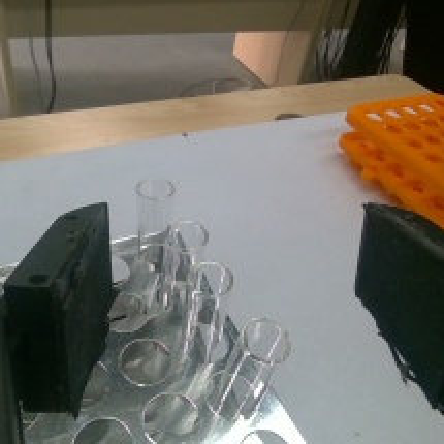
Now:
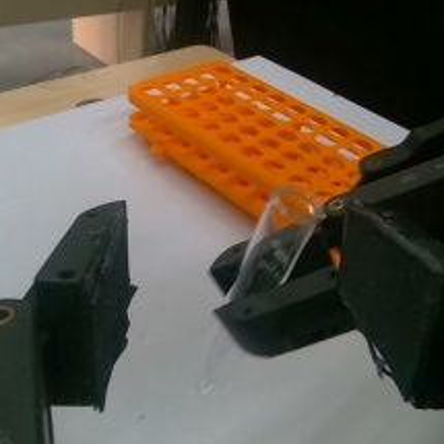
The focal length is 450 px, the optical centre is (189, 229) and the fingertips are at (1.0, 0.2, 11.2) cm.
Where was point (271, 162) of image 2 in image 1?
out of view
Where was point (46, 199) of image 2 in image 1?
[259, 202]
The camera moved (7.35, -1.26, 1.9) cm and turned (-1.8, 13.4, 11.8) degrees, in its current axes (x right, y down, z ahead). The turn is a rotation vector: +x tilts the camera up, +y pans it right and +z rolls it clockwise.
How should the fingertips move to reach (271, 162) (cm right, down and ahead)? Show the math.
Same point in image 1: out of view, so can't triangulate
Depth ~ 32.9 cm
Right of the camera = (x - centre x) * depth / focal length = (271 - 189) * 32.9 / 450 = 6.0 cm
Down from the camera = (y - centre y) * depth / focal length = (162 - 229) * 32.9 / 450 = -4.9 cm
Offset = (right, down, depth) - fingertips = (6.0, -4.9, 32.9) - (1.0, 0.2, 11.2) = (5.0, -5.1, 21.7) cm
Would closing now pinch that exact spot? no
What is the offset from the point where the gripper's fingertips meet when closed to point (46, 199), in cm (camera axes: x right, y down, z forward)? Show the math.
Same point in image 1: (259, 202)
Lens distortion: small
Without the rotation = (259, 202) rotated by (1.8, -13.4, -11.8) degrees = (145, 185)
Disparity in x = 145 - 46 = 99 px
Pixels from centre = 145 - 189 = -44 px
Depth = (focal length * move right - pixels from centre * move ahead) / disparity = (450 * 7.35 - (-44) * 1.9) / 99 = (3307.5 - (-83.6)) / 99 = 3391.1 / 99 = 34.3 cm
Right of the camera = (x - centre x) * depth / focal length = (46 - 189) * 34.3 / 450 = -10.9 cm
Down from the camera = (y - centre y) * depth / focal length = (199 - 229) * 34.3 / 450 = -2.3 cm
Offset = (right, down, depth) - fingertips = (-10.9, -2.3, 34.3) - (1.0, 0.2, 11.2) = (-11.9, -2.5, 23.1) cm
Would closing now pinch that exact spot? no
